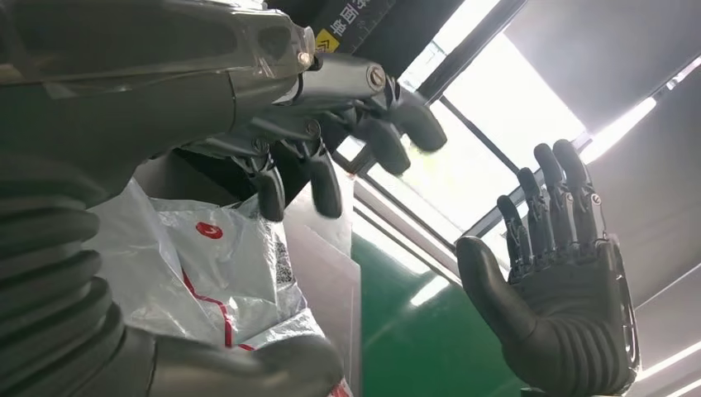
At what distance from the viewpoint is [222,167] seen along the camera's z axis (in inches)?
14.03
